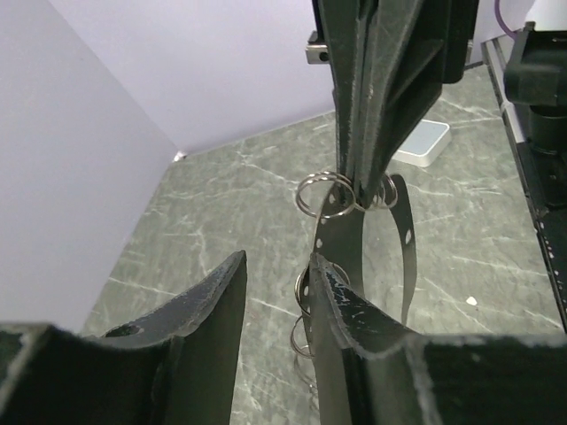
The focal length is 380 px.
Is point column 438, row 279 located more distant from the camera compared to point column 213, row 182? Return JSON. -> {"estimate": false}
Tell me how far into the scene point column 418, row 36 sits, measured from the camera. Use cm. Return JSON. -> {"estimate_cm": 15.4}
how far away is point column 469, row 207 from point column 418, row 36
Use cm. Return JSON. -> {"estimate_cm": 35.4}
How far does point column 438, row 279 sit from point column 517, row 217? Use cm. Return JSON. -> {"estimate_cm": 11.4}
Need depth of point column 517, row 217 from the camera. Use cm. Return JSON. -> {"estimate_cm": 41.9}
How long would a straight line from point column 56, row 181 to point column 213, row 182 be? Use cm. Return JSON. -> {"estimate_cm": 27.9}
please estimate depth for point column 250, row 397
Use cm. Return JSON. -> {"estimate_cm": 43.5}
